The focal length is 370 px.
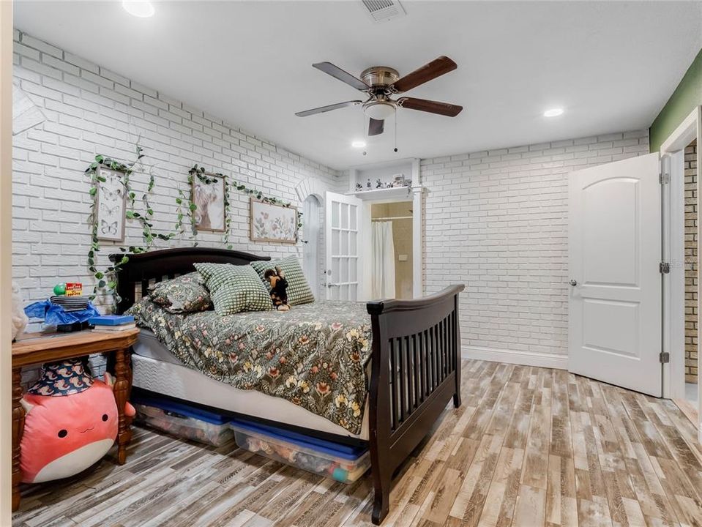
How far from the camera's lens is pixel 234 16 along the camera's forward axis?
2.10 m

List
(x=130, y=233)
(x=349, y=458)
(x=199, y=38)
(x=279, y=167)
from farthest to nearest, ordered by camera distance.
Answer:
(x=279, y=167) → (x=130, y=233) → (x=199, y=38) → (x=349, y=458)

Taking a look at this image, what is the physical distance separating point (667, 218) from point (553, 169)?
130cm

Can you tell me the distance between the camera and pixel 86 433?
75.3 inches

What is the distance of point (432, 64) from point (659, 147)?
106 inches

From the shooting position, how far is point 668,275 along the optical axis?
3188mm

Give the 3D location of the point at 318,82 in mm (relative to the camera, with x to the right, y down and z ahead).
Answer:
(-249, -1367, 2812)

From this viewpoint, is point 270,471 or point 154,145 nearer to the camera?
point 270,471

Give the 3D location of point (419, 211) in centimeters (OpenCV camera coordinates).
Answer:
(90, -69, 490)

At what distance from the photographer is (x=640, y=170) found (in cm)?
335

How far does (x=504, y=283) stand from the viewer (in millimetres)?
4461

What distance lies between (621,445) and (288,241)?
3565mm

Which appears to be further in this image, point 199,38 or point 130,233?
point 130,233

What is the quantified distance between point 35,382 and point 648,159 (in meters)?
4.83

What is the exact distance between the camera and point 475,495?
6.07 ft

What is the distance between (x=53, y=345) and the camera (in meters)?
1.88

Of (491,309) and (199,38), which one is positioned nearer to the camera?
(199,38)

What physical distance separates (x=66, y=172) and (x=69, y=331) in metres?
1.05

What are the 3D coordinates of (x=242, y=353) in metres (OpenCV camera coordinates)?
(-0.63, 0.52, 2.17)

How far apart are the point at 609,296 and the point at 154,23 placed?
422cm

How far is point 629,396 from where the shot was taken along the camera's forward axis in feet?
10.6

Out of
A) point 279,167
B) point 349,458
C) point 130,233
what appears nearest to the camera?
point 349,458

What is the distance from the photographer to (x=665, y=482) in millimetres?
1941
